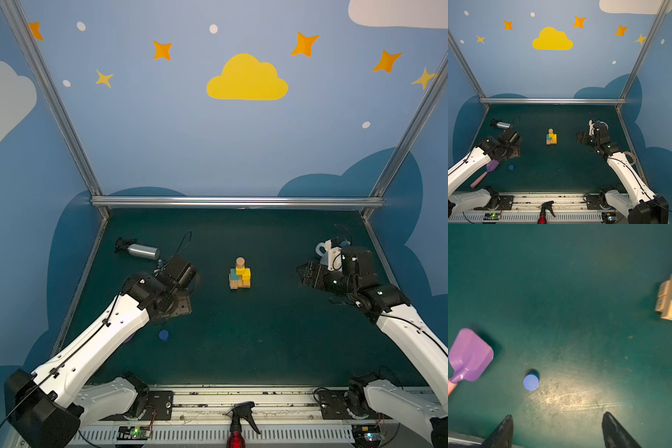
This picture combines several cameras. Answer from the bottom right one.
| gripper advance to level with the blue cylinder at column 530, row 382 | 124 mm |
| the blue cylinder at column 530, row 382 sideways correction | Left by 47 mm |
